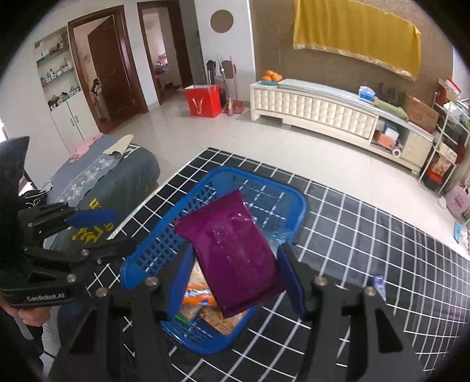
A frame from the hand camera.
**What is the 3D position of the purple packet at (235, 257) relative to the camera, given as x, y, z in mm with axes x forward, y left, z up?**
110, 0, -37

